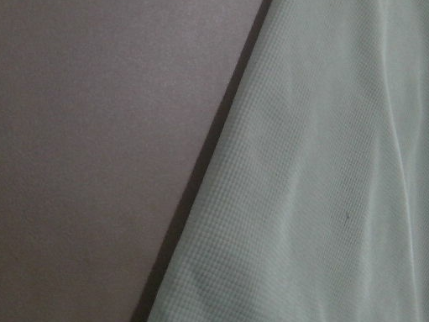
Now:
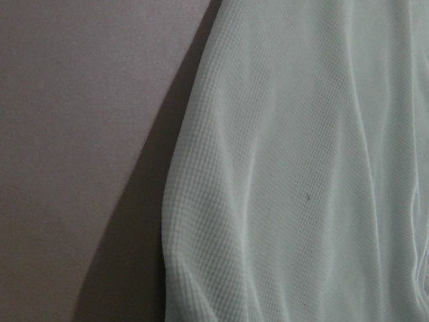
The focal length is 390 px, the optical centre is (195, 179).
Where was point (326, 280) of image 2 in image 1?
[364, 299]
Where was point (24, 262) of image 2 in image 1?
[83, 283]
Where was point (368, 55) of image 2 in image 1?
[402, 72]
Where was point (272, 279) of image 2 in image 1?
[313, 299]
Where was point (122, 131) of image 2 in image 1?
[174, 153]
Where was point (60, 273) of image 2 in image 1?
[116, 294]
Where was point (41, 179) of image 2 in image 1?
[100, 201]
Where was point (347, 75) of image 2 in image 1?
[384, 93]
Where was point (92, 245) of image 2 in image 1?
[145, 265]
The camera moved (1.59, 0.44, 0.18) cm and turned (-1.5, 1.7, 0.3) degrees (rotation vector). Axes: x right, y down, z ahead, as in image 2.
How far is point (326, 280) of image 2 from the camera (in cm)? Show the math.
In image 1: (364, 299)
Lens distortion: small
Corrected for the turn = (364, 299) rotated by (1.5, -1.7, -0.3) degrees = (350, 286)
Shift in x = 350 - 326 = 24 px
Pixels from centre = 350 - 195 = 155 px
Depth = (focal length * move right - pixels from centre * move ahead) / shift = (390 * 1.59 - 155 * 0.18) / 24 = (620.1 - 27.9) / 24 = 592.2 / 24 = 24.7 cm
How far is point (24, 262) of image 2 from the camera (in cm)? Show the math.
In image 1: (83, 283)
Lens distortion: small
Corrected for the turn = (83, 283) rotated by (1.5, -1.7, -0.3) degrees = (72, 274)
Shift in x = 72 - 24 = 48 px
Pixels from centre = 72 - 195 = -123 px
Depth = (focal length * move right - pixels from centre * move ahead) / shift = (390 * 1.59 - (-123) * 0.18) / 48 = (620.1 - (-22.14)) / 48 = 642.24 / 48 = 13.4 cm
